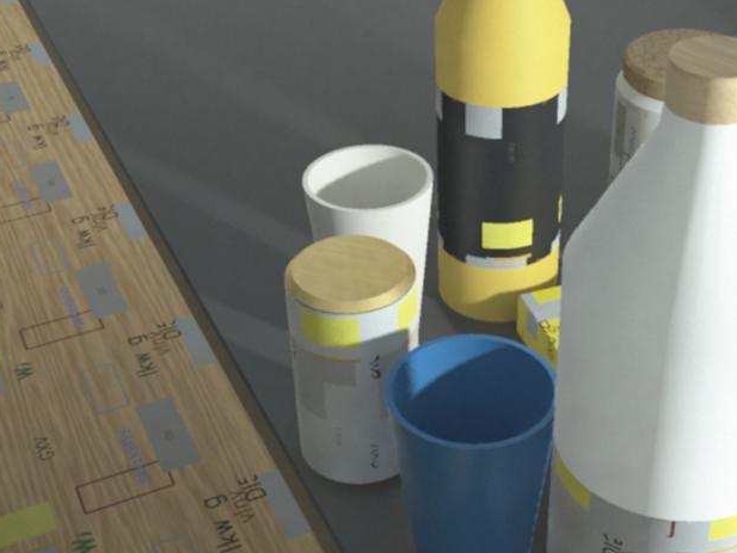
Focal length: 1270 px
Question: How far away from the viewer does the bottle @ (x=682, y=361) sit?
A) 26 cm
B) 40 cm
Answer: B

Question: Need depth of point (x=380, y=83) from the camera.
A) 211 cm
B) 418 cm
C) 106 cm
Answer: C

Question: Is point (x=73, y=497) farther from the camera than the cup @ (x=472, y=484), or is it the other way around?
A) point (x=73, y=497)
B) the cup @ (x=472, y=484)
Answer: A

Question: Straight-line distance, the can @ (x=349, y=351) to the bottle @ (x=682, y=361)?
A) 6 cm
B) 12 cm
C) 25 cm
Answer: C

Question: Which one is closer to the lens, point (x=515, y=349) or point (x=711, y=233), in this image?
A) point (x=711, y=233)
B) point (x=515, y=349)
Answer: A

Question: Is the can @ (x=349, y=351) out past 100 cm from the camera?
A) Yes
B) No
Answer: B

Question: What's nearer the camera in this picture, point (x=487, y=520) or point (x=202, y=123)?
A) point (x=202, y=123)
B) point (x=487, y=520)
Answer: B

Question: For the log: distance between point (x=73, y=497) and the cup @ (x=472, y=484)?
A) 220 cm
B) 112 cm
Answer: B

